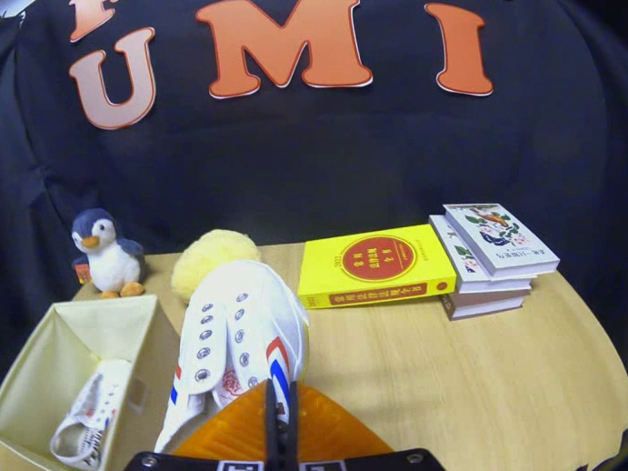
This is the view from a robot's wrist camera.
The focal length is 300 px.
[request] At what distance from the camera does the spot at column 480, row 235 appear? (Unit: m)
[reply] Depth: 0.511 m.
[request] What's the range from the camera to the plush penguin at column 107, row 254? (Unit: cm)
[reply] Maybe 50.5 cm.
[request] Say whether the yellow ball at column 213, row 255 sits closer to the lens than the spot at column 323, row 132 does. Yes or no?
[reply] Yes
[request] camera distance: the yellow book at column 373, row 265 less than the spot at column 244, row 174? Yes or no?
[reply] Yes
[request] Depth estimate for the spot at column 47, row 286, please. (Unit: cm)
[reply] The depth is 69.7 cm.
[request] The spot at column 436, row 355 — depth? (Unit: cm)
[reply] Roughly 38.1 cm from the viewpoint.
